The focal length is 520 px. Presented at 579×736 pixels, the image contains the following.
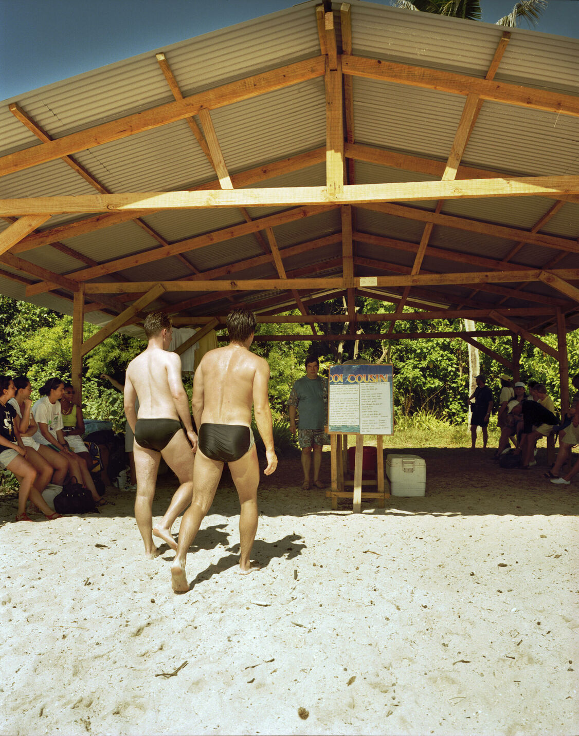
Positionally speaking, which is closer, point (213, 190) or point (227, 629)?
point (227, 629)

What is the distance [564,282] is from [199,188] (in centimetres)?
478

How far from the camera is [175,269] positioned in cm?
821

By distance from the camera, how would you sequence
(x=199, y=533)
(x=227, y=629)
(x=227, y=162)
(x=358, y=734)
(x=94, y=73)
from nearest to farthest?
(x=358, y=734), (x=227, y=629), (x=94, y=73), (x=199, y=533), (x=227, y=162)

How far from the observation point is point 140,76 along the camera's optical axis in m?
3.86

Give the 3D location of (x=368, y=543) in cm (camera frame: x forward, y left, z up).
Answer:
(429, -65, -144)

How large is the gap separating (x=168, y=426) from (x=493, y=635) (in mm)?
2315

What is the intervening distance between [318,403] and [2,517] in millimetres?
3627

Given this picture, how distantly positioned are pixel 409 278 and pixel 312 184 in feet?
6.29

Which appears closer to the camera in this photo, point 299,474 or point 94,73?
point 94,73

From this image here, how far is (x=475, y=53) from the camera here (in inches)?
150

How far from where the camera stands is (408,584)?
343 cm

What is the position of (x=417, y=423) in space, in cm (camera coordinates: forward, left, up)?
(1578, -387, -168)

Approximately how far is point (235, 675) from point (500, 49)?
14.0ft

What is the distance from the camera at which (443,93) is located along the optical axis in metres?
4.36

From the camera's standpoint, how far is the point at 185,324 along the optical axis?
10.2 m

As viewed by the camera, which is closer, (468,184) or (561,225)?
(468,184)

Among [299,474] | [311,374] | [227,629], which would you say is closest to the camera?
[227,629]

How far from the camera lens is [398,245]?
812cm

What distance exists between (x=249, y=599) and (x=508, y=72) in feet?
13.5

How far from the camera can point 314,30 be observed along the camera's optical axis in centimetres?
392

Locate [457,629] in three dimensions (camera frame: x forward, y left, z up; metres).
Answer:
(2.84, -0.91, -1.42)

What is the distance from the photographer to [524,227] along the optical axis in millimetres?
6512
